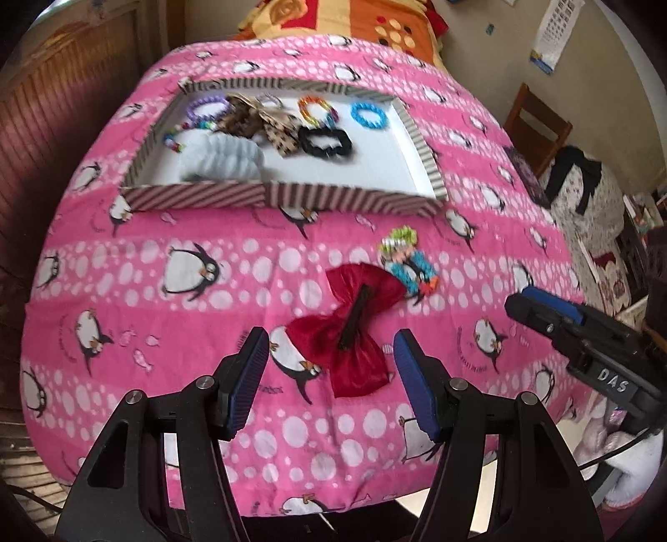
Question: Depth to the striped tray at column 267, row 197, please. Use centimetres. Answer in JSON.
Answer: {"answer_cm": 21.6}

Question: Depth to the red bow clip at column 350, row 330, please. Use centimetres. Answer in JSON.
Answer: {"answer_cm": 18.3}

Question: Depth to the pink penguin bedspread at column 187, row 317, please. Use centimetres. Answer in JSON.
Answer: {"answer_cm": 17.8}

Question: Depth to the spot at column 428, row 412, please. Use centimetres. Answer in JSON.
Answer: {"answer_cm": 6.9}

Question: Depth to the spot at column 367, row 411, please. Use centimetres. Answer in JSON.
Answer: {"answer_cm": 17.3}

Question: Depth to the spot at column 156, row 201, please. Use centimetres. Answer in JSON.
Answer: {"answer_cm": 19.4}

